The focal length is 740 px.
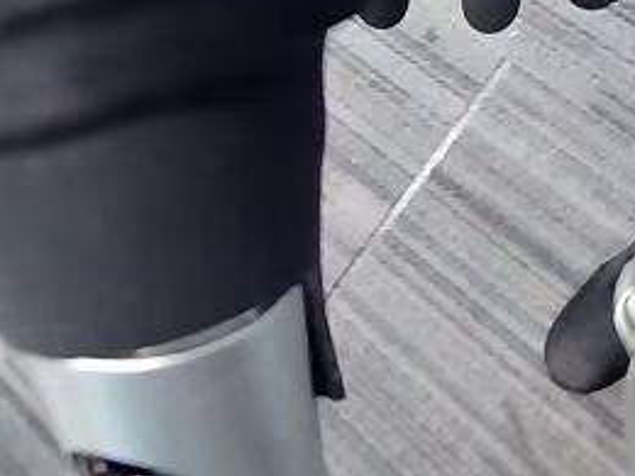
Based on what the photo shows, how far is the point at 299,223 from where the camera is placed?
2.62 inches

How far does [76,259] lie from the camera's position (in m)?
0.059

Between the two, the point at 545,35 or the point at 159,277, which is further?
the point at 545,35

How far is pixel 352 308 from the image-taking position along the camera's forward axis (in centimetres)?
65.0

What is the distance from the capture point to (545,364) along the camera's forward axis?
22.64 inches

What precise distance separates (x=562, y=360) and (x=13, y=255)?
1.784 feet

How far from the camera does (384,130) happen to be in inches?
25.61

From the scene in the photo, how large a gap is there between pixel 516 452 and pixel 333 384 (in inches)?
20.95

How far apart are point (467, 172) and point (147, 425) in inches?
22.42

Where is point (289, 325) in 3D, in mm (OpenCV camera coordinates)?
(-3, 8, 71)

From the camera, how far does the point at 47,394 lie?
0.068m

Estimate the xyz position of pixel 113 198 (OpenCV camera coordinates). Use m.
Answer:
(-0.015, -0.003, 0.056)

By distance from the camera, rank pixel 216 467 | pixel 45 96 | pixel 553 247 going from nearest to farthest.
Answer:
pixel 45 96 → pixel 216 467 → pixel 553 247

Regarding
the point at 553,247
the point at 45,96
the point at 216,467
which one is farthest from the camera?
the point at 553,247

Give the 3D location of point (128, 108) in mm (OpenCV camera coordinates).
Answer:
(-13, -9, 51)

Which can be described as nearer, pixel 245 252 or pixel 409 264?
pixel 245 252

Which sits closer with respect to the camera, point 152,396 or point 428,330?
point 152,396

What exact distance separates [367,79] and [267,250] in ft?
2.026

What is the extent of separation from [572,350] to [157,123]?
21.22 inches

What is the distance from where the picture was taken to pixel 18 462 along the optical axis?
79.6 cm

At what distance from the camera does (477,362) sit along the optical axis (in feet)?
1.964

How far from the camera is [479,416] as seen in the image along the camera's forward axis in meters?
0.594
